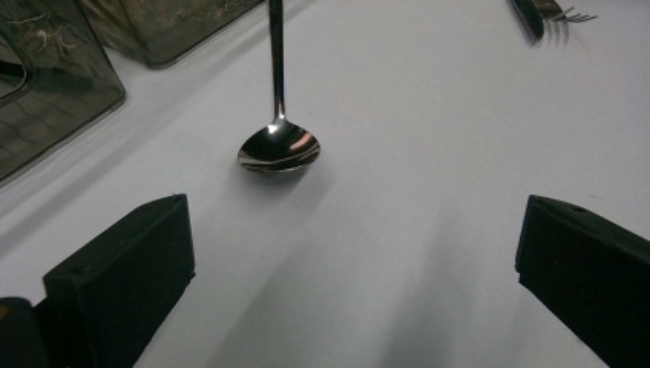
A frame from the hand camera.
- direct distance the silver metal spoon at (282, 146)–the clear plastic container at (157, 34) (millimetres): 109
